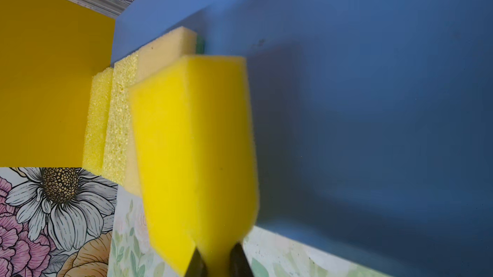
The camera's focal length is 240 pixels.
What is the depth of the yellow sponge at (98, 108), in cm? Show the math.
Physical span: about 11.6 cm
Endpoints: (91, 171), (103, 71)
Apparent span = sqrt((103 - 91)^2 + (171 - 71)^2) = 101 px
Depth = focal length * physical span / apparent span = 240 * 11.6 / 101 = 27.6 cm
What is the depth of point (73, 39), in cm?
30.8
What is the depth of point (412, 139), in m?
0.080
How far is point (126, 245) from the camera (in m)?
0.559
